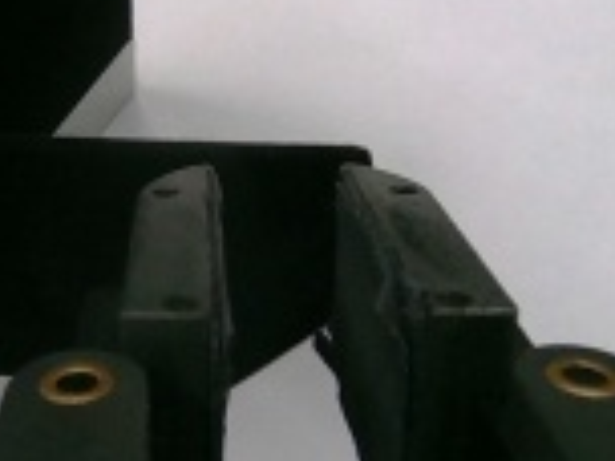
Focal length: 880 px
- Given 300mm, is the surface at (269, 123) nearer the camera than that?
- Yes
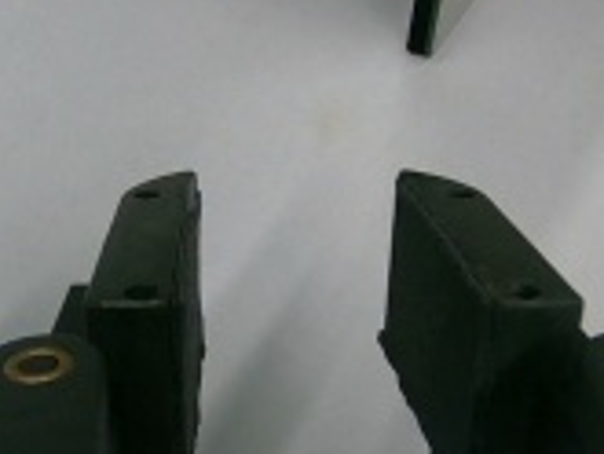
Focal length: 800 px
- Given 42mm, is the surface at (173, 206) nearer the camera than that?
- No
